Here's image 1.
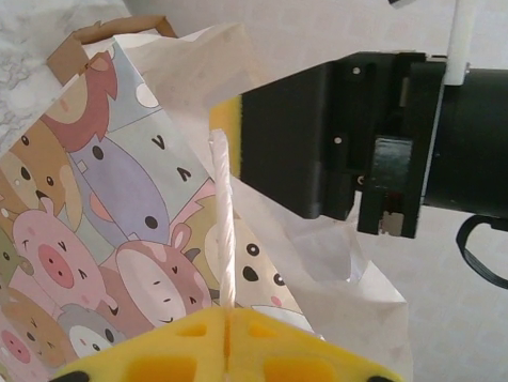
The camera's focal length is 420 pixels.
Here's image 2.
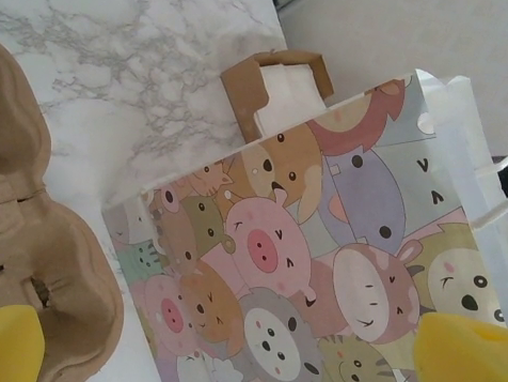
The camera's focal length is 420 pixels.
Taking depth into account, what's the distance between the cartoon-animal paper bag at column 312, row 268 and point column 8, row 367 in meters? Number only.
0.170
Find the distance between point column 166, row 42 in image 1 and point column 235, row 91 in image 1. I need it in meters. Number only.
0.074
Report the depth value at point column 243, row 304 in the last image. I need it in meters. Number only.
0.266
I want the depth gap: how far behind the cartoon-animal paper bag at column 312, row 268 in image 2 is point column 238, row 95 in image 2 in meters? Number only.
0.295
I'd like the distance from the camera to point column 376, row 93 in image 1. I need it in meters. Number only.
0.149
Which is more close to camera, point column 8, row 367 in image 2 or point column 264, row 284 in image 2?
point column 8, row 367 in image 2
